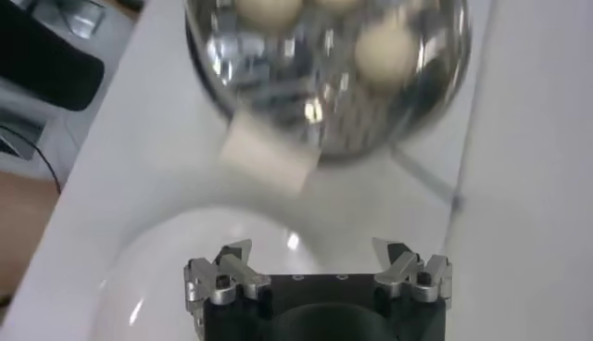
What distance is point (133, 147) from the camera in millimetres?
430

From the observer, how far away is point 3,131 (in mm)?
811

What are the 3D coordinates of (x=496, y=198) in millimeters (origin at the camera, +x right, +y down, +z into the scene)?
(312, 36, 480)

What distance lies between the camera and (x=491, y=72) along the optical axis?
0.591 m

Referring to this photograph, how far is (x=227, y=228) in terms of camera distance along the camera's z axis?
43.3cm

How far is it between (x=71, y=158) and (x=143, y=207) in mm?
616

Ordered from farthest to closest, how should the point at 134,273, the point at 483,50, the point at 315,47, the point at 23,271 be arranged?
the point at 23,271 > the point at 483,50 > the point at 134,273 > the point at 315,47

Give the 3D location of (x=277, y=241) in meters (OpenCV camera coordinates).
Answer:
(-0.031, 0.095, 0.447)

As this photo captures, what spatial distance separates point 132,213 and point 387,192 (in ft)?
1.290

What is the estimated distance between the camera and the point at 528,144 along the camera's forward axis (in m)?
0.463

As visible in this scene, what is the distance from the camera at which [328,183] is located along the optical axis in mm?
493

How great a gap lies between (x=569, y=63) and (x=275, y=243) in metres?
0.517

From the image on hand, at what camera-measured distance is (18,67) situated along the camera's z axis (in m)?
0.709

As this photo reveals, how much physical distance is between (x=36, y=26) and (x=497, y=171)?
40.77 inches

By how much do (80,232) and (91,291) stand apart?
79 millimetres

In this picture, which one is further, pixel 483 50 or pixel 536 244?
pixel 483 50

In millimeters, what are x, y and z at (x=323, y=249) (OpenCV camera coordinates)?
(39, 115, 477)

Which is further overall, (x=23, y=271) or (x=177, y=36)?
(x=23, y=271)

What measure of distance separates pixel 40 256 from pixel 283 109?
361 millimetres

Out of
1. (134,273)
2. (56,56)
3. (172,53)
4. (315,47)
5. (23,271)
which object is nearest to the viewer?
(315,47)

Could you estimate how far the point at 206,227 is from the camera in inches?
16.73

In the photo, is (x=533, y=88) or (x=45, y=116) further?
(x=45, y=116)

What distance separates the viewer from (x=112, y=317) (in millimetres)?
388
